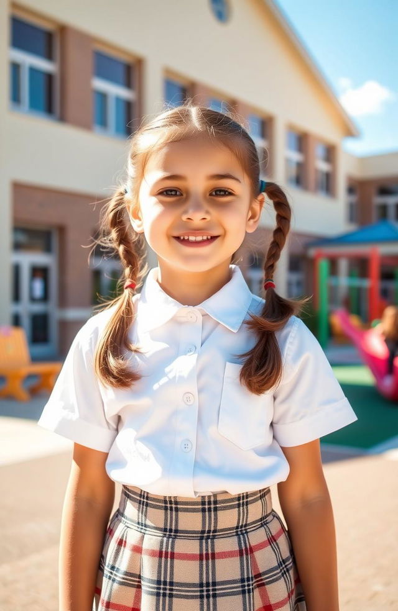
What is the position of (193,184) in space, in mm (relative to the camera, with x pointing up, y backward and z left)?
(263, -1340, 13)

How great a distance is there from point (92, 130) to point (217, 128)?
1169cm

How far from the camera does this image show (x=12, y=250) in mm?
11883

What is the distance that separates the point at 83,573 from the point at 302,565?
482 mm

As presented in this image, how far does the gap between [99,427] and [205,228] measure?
0.50 m

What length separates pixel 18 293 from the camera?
478 inches

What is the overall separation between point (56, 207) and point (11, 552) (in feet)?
31.3

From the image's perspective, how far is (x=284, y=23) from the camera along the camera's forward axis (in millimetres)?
17203

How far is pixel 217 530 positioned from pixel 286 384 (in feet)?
1.11

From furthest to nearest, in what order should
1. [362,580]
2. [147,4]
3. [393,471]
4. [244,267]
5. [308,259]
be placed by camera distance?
[308,259] → [147,4] → [393,471] → [244,267] → [362,580]

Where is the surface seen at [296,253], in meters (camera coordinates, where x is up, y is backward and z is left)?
(1.62, -19.12, -3.03)

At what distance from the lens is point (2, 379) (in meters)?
10.3

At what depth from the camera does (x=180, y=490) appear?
1251 mm

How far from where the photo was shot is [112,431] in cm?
140

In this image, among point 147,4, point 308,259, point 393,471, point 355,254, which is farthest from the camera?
point 308,259

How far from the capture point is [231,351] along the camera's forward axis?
4.50ft

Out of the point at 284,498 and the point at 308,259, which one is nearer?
the point at 284,498

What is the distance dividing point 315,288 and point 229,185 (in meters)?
18.8

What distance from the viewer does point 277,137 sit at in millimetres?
17766

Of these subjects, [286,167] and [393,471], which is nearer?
[393,471]

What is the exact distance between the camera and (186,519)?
1.28 m

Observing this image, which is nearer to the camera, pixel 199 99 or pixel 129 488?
pixel 129 488

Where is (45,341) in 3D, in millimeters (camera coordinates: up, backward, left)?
(-738, -12555, 3121)
